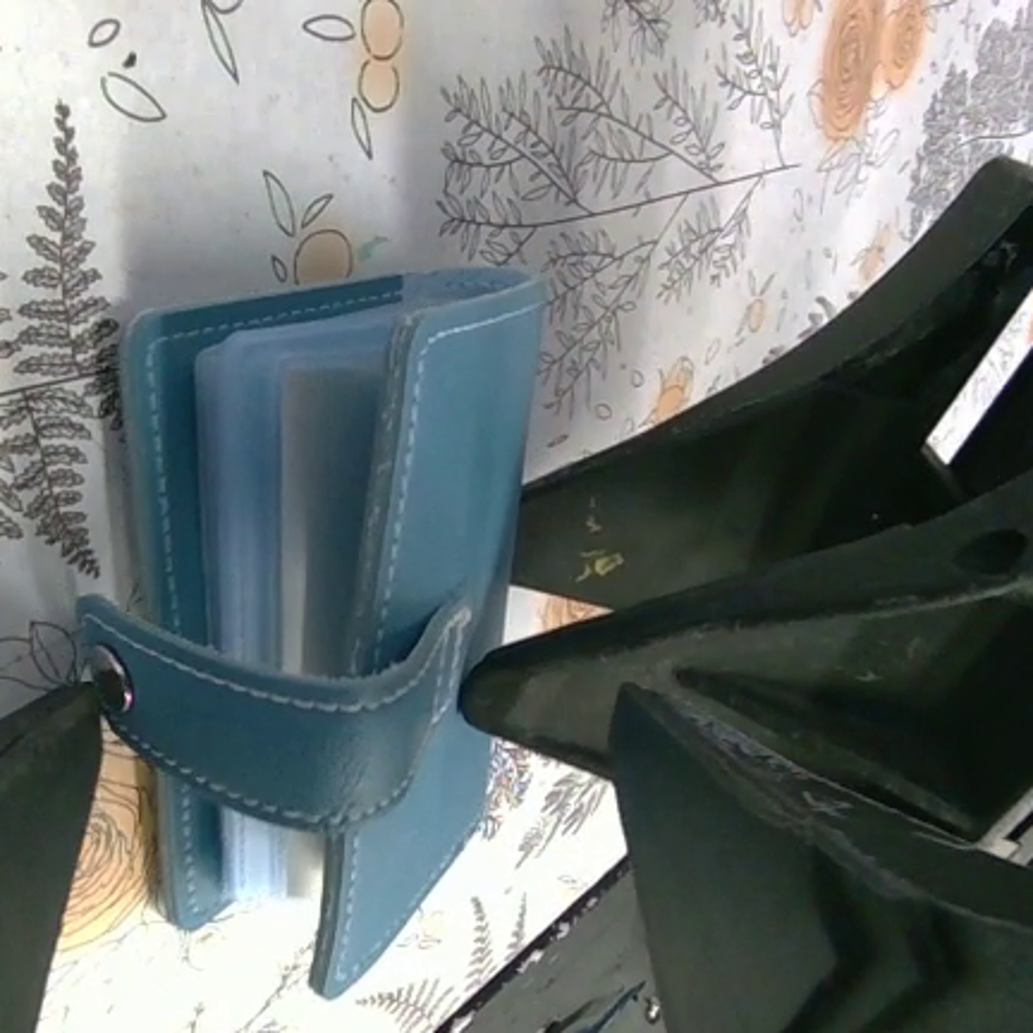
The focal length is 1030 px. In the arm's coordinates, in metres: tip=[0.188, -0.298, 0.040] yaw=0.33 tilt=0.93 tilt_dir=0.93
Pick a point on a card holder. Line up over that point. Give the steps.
Card holder: pixel (343, 754)
Where the gripper would land: (305, 689)
Error right in the picture ≈ -0.015 m (measured in the arm's xy plane; from this camera angle, the point appears right of the landing spot)
Error up in the picture ≈ 0.005 m (measured in the arm's xy plane; from this camera angle, the point appears below the landing spot)
Picture right, in the arm's axes = (cos(yaw), sin(yaw)) = (cos(0.33), sin(0.33)) = (0.946, 0.324)
Picture up, in the arm's axes = (-sin(yaw), cos(yaw)) = (-0.324, 0.946)
Move = error right × picture right + error up × picture up = -0.015 × (0.946, 0.324) + 0.005 × (-0.324, 0.946) = (-0.016, 0.000) m
New position = tip + move = (0.188, -0.298) + (-0.016, 0.000) = (0.172, -0.298) m
Distance to move = √((-0.016)² + 0.000²) = 0.016 m
Lined up already (within 0.02 m)? 0.016 < 0.02, so yes
